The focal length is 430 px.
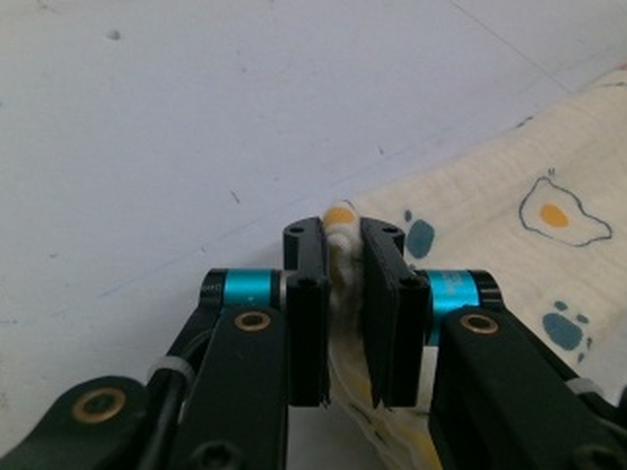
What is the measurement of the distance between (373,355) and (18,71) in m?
0.172

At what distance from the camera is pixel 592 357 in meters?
0.143

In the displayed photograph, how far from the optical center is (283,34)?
208mm

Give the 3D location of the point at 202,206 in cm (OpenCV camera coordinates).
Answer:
(-3.8, -1.0, 14.4)

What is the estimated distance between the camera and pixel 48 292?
11.7 cm

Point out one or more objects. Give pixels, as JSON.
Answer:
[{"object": "cloth", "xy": [569, 196]}]

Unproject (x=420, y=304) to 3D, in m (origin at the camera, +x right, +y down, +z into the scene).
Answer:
(0.019, 0.012, 0.075)

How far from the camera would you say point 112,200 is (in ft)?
0.453

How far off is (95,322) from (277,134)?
0.096 metres

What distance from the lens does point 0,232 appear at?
0.407 feet

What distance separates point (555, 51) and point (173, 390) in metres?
0.283

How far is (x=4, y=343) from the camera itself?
108 millimetres

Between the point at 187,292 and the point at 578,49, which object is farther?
the point at 578,49

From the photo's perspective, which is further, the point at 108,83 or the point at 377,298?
the point at 108,83

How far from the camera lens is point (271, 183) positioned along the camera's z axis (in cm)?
15.5

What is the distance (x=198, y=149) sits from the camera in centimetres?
15.7

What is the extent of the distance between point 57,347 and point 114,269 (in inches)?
1.03

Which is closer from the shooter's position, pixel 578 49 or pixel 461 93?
pixel 461 93
